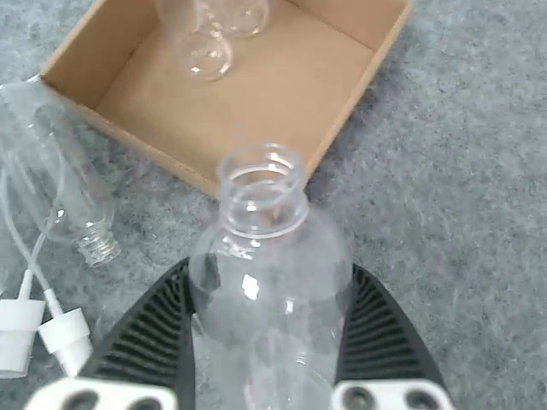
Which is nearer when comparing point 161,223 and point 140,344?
point 140,344

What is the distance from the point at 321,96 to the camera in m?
0.279

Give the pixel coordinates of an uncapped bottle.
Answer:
[266, 248]

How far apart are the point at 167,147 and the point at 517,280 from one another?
252mm

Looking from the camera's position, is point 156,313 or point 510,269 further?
point 510,269

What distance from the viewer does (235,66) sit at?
0.280 metres

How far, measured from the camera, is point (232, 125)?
0.269 m

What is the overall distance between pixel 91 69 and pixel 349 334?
0.233 metres

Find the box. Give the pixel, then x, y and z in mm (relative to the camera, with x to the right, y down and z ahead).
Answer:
(282, 85), at (0, -87, 279)

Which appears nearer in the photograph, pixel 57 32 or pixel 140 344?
pixel 140 344

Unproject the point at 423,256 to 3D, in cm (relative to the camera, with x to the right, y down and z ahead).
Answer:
(9.5, 3.4, 25.9)

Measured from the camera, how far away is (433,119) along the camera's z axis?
0.283 meters

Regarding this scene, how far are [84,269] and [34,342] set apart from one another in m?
0.049

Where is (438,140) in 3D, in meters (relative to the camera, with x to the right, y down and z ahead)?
(0.113, -0.047, 0.279)

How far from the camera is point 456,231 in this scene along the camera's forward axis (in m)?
0.264

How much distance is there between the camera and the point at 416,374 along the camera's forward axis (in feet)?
0.271

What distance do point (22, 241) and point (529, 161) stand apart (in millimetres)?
347

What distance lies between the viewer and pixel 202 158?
0.262 metres

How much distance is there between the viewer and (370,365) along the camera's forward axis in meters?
0.089
